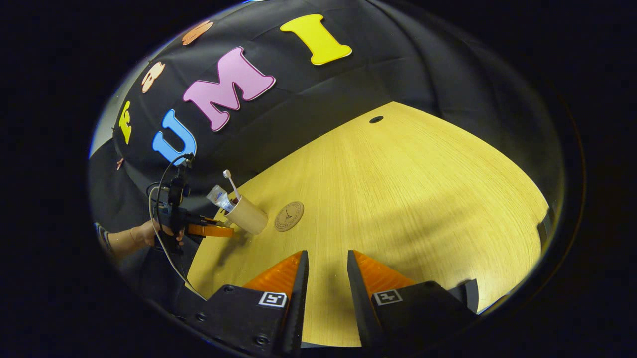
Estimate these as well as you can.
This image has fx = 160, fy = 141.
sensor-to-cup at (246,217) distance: 368 mm
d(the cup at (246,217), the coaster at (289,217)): 116 mm
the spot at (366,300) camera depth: 68 mm
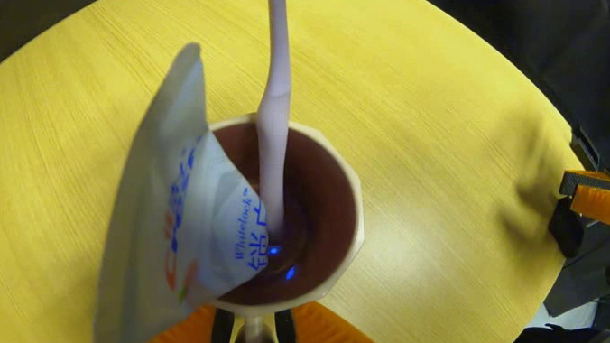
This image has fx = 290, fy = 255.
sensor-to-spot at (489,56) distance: 331 mm
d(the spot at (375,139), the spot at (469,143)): 111 mm
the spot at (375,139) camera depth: 246 mm
